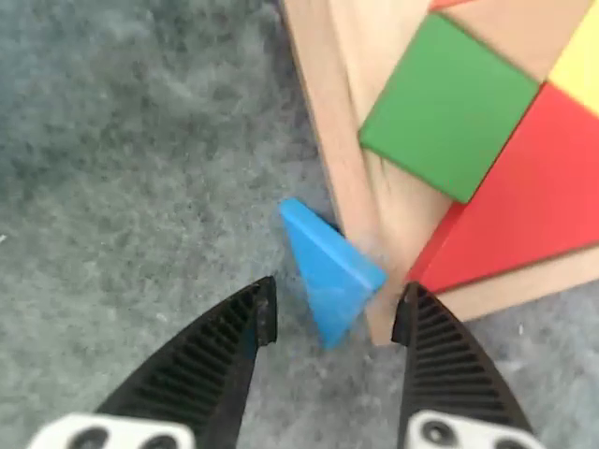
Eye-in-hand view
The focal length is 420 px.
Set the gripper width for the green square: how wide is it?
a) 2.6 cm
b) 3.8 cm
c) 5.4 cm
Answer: b
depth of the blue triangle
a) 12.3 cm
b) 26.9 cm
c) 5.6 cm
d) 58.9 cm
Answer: a
